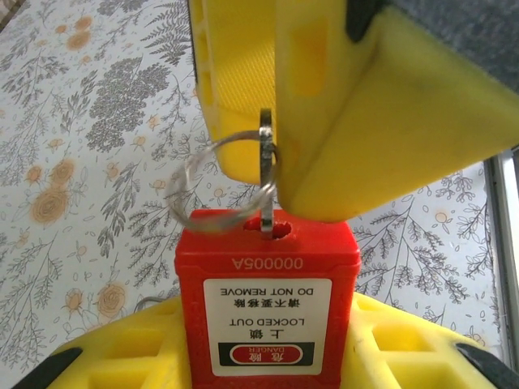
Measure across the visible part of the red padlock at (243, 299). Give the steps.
Actual span ≈ 3.6 cm
Opposite edges: (182, 299), (351, 299)
Span in the image = 351 - 182 = 169 px
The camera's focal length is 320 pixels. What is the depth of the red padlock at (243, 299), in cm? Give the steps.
Depth = focal length · actual span / span in the image = 320 · 3.6 / 169 = 6.8 cm
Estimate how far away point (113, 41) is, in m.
0.460
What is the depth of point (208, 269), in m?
0.064
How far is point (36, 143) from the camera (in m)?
0.395
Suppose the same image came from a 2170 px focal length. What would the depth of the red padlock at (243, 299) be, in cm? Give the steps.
Depth = focal length · actual span / span in the image = 2170 · 3.6 / 169 = 46.2 cm
